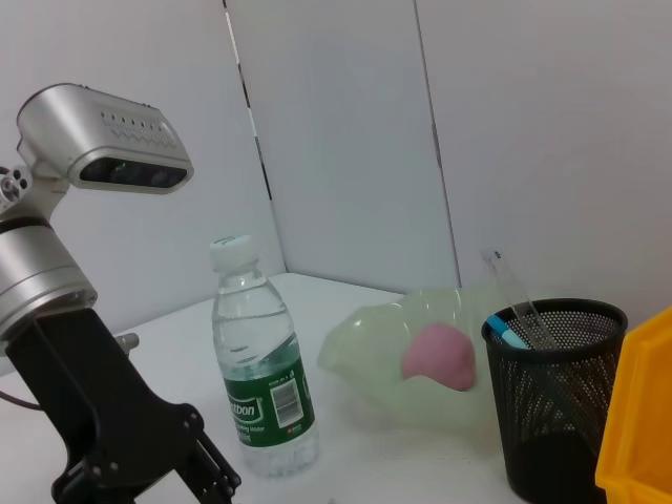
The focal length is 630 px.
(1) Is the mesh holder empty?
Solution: No, the mesh holder has thin, pen-like items standing in it.
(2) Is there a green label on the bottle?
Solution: Yes, the bottle has a green label.
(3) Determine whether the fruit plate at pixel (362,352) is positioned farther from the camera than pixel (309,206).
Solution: No.
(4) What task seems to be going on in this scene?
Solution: A robot arm seems to be set up to handle the items on a white tabletop, though exactly what it will do isn't clear.
